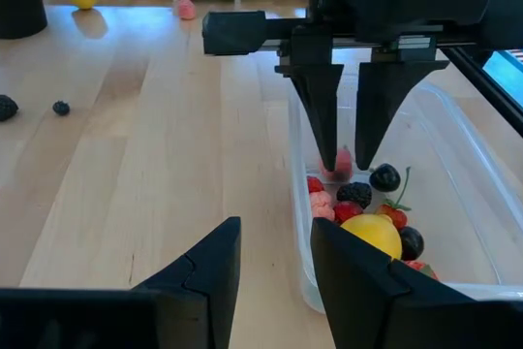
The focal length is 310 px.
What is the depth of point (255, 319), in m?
0.215
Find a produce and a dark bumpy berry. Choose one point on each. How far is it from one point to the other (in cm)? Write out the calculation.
Produce: at (355, 192), depth ≈ 27.2 cm
Dark bumpy berry: at (3, 106), depth ≈ 32.6 cm
Difference across the image ≈ 36.1 cm
Depth difference = 32.6 - 27.2 = 5.4 cm
Straight-line distance = sqrt(difference across the image^2 + depth difference^2) = sqrt(36.1^2 + 5.4^2) = 36.5 cm
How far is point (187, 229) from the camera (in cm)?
25.8
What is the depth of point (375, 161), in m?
0.311
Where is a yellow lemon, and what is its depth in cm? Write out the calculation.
Pixel: (369, 227)
Edge pixels: (354, 217), (401, 245)
Span in pixels = sqrt((401 - 354)^2 + (245 - 217)^2) = 55 px
True span ≈ 3.8 cm
Depth = focal length * true span / span in pixels = 310 * 3.8 / 55 = 21.4 cm
